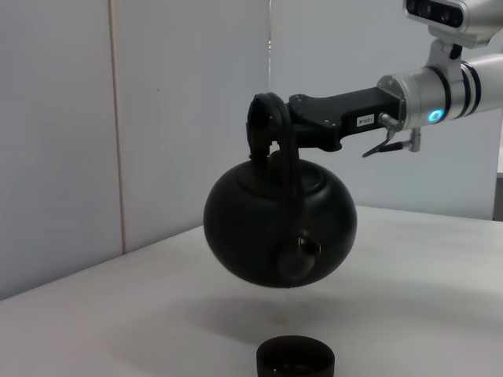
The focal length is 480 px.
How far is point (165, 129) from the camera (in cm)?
66.4
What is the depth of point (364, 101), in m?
0.411
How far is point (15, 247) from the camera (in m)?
0.489
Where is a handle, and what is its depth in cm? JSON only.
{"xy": [289, 146], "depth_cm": 34.2}
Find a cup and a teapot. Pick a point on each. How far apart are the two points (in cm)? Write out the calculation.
Cup: at (295, 363), depth ≈ 33.7 cm
Teapot: at (279, 225), depth ≈ 34.9 cm
Difference in the image plane ≈ 9.6 cm
Depth difference = 34.9 - 33.7 = 1.2 cm
Total distance = √(difference in the image plane² + depth difference²) = √(9.6² + 1.2²) = 9.7 cm
